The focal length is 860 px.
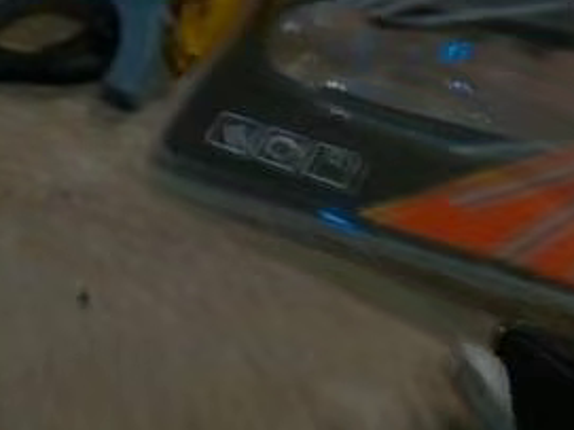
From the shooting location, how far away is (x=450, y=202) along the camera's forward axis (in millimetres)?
177

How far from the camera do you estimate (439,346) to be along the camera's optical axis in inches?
6.38

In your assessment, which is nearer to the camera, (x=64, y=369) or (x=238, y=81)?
(x=64, y=369)

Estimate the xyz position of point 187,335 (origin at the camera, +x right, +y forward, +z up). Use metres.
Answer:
(-0.019, 0.161, -0.023)

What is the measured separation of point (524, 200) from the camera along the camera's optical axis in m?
0.175

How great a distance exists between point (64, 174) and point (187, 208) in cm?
3.0

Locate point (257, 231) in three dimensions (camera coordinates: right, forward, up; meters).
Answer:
(-0.007, 0.180, -0.004)

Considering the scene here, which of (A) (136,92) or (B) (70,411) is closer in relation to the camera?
(B) (70,411)

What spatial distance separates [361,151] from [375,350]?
0.152 ft

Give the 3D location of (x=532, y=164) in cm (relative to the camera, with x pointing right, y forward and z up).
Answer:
(4.9, 18.1, 1.0)

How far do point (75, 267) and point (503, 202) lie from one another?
0.085m

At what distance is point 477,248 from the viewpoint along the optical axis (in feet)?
0.556

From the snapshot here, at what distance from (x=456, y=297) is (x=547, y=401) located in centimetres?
7.2

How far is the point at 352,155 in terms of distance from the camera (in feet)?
0.612

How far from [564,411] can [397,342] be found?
69mm

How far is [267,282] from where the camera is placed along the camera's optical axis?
0.171m

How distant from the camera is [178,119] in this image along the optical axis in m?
0.196

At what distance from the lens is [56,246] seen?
6.85 inches

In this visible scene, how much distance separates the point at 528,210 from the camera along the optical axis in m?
0.174

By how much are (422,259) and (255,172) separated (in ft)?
0.131
